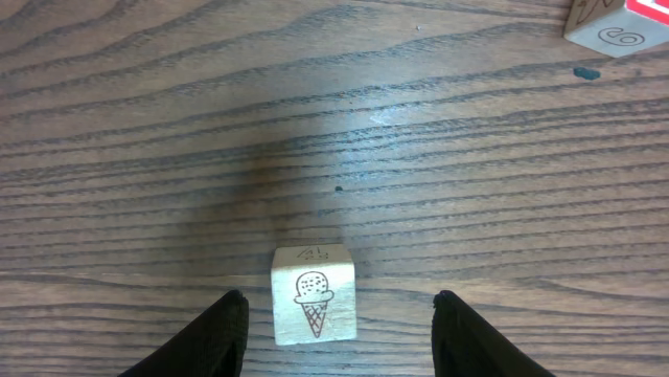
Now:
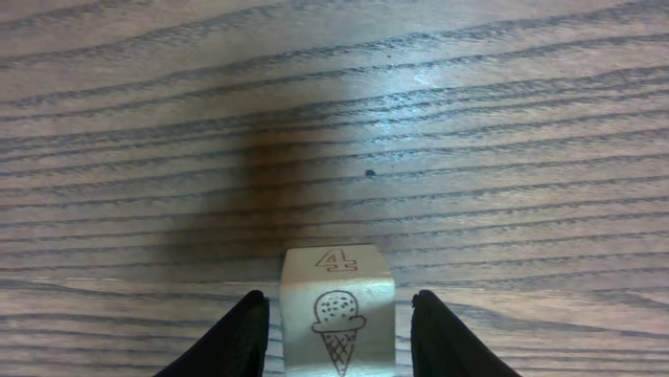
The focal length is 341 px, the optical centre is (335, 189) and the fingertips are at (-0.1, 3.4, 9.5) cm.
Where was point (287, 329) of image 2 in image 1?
[276, 301]
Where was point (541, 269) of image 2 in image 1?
[473, 262]
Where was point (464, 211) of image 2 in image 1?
[411, 217]
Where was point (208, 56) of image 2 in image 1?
[217, 103]
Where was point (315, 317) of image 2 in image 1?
[296, 292]
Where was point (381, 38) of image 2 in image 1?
[344, 89]
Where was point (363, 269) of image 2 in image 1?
[332, 258]
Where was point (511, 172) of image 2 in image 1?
[446, 187]
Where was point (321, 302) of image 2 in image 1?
[301, 280]
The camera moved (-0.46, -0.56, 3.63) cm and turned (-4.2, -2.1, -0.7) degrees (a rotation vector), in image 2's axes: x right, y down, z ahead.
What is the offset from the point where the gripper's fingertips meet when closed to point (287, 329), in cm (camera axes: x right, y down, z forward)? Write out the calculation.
In image 1: (276, 301)
Lens distortion: small
Corrected for the turn = (276, 301) rotated by (4.2, 2.1, 0.7) degrees = (289, 273)
Parallax in y = 273 - 329 = -56 px
Pixels from centre = 273 - 189 = 84 px
Depth = (focal length × move down - pixels from centre × move ahead) / parallax = (341 × (-0.56) - 84 × 3.63) / (-56) = (-190.96 - 304.92) / (-56) = -495.88 / (-56) = 8.9 cm
Right of the camera = (x - centre x) × depth / focal length = (287 - 335) × 8.9 / 341 = -1.3 cm
Down from the camera = (y - centre y) × depth / focal length = (329 - 189) × 8.9 / 341 = 3.7 cm
From the fingertips = (right, down, depth) - fingertips = (-1.3, 3.7, 8.9) - (-0.1, 3.4, 9.5) = (-1.2, 0.3, -0.6) cm
Would closing now pinch that exact spot? yes
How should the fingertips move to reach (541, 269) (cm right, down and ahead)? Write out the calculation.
In image 1: (473, 262)
Lens distortion: small
Corrected for the turn = (473, 262) rotated by (4.2, 2.1, 0.7) degrees = (485, 239)
Parallax in x = 485 - 541 = -56 px
Pixels from centre = 485 - 335 = 150 px
Depth = (focal length × move right - pixels from centre × move ahead) / parallax = (341 × (-0.46) - 150 × 3.63) / (-56) = (-156.86 - 544.5) / (-56) = -701.36 / (-56) = 12.5 cm
Right of the camera = (x - centre x) × depth / focal length = (541 - 335) × 12.5 / 341 = 7.6 cm
Down from the camera = (y - centre y) × depth / focal length = (269 - 189) × 12.5 / 341 = 2.9 cm
From the fingertips = (right, down, depth) - fingertips = (7.6, 2.9, 12.5) - (-0.1, 3.4, 9.5) = (7.7, -0.5, 3.0) cm
Would closing now pinch that exact spot? no
